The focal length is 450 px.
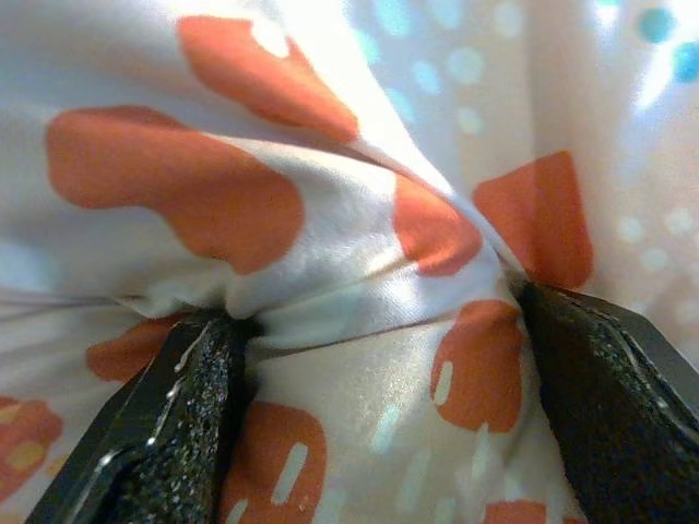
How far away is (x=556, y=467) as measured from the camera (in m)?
0.081

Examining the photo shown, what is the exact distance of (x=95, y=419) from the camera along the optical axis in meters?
0.063

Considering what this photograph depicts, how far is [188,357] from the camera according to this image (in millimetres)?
71

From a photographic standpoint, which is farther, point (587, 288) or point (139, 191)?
point (587, 288)

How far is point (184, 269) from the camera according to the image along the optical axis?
0.080m

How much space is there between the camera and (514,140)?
8.8cm

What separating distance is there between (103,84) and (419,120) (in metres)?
0.053

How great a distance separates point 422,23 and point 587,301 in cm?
5.9

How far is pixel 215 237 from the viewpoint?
0.075m

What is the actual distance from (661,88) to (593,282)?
0.039 meters

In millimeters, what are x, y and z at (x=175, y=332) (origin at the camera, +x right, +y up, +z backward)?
(-29, -12, -74)

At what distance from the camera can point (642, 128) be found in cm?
8.1

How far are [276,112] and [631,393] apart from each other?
6.7 centimetres

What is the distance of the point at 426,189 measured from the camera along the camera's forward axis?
3.19 inches

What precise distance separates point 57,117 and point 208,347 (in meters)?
0.042

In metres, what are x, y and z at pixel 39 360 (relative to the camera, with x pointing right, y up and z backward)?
(-0.060, -0.019, -0.085)

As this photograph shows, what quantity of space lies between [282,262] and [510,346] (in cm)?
4.9

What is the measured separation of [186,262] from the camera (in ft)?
0.260

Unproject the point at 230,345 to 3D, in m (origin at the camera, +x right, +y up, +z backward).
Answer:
(-0.021, -0.015, -0.078)
